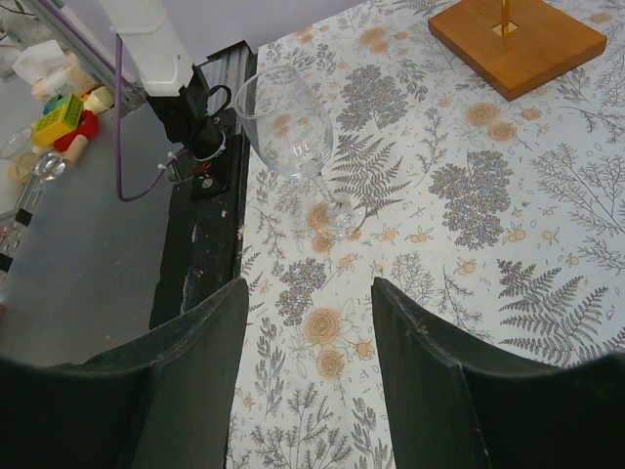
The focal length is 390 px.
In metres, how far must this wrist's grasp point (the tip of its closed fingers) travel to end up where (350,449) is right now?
0.261

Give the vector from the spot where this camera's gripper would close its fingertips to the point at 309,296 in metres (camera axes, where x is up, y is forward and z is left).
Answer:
(-0.047, 0.292, 0.003)

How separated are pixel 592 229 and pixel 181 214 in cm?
53.4

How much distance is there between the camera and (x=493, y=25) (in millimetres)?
520

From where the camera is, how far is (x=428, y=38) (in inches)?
23.21

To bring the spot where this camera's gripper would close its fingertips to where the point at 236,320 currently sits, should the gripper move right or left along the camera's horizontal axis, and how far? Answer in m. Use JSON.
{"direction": "left", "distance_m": 0.024}

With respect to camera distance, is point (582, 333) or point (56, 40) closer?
point (582, 333)

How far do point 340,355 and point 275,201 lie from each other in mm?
238

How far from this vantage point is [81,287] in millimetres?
614

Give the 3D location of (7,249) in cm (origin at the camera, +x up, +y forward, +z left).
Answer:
(-2.2, 76.7, 61.8)

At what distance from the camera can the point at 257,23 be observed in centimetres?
77.5

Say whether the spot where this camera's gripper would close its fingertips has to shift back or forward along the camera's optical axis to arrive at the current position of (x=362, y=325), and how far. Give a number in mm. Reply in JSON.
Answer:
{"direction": "forward", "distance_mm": 248}

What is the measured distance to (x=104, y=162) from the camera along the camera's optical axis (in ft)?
2.600

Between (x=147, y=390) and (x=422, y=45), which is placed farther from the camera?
(x=422, y=45)

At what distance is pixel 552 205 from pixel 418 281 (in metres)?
0.154

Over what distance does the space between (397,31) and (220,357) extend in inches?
26.19

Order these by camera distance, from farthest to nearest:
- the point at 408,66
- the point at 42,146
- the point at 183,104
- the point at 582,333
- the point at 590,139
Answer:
the point at 42,146, the point at 408,66, the point at 183,104, the point at 590,139, the point at 582,333

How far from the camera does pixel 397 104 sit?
54.3 centimetres

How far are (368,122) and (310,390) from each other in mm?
365

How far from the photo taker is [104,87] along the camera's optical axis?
2.937 ft

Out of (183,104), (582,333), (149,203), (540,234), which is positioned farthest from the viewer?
(149,203)

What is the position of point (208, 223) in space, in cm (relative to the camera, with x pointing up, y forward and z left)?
(2.3, 57.3, 15.6)

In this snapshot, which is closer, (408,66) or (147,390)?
(147,390)

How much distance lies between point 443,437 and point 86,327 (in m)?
0.618

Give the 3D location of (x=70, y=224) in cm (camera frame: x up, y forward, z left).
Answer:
(2.8, 72.4, 46.1)

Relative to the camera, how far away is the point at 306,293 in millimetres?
443

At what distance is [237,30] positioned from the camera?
78.6 cm
